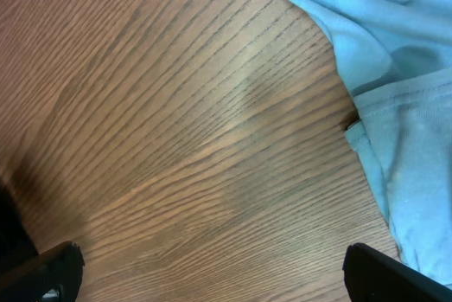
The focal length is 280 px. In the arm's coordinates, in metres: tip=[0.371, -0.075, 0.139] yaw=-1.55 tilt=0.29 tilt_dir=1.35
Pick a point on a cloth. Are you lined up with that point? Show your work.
Cloth: at (411, 44)
Where the gripper would land: (264, 136)
Offset right in the image ≈ 0.088 m
Offset up in the image ≈ 0.069 m
Image right, in the arm's axes = (cos(yaw), sin(yaw)) = (cos(-1.55), sin(-1.55)) = (0.021, -1.000)
Image up, in the arm's axes = (-sin(yaw), cos(yaw)) = (1.000, 0.021)
Move = offset right · image right + offset up · image up = 0.088 · (0.021, -1.000) + 0.069 · (1.000, 0.021) = (0.071, -0.087) m
Target = tip + move = (0.371, -0.075) + (0.071, -0.087) = (0.442, -0.162) m
Length of the move = √(0.071² + (-0.087)²) = 0.112 m
Lined up (within 0.02 m)? 0.112 ≥ 0.02, so no
